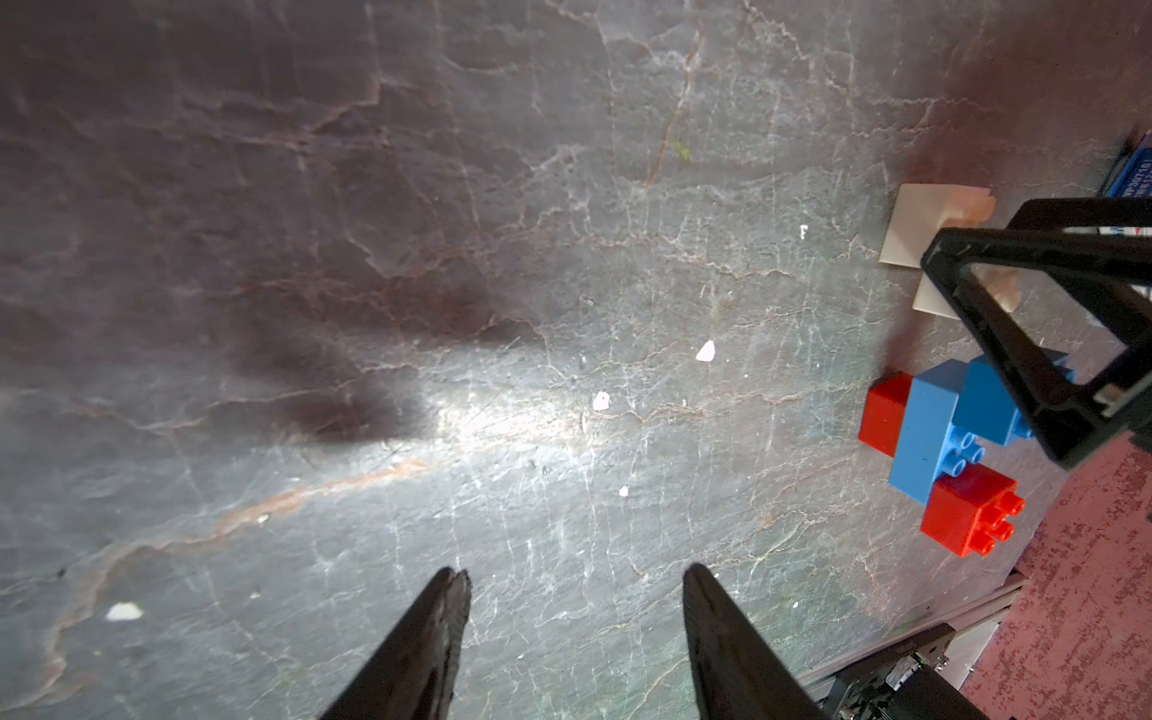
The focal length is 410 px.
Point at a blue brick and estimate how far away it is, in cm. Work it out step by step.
Position in the image: (938, 448)
Endpoints: (928, 499), (961, 361)
Size in the image = √((961 − 928)² + (499 − 361)²) = 142 px
Physical size ≈ 6.7 cm
Depth = focal length × physical size / size in the image = 410 × 6.7 / 142 = 19.3 cm
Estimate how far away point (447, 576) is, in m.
0.088
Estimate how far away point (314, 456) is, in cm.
11.2
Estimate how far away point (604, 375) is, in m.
0.144
